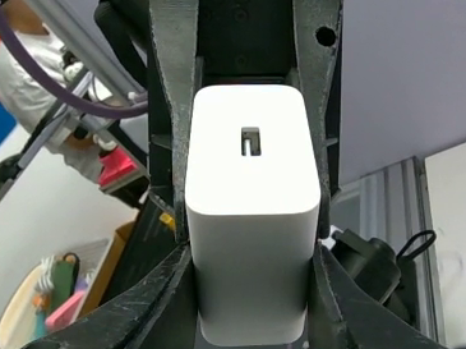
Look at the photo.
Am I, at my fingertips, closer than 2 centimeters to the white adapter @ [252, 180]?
no
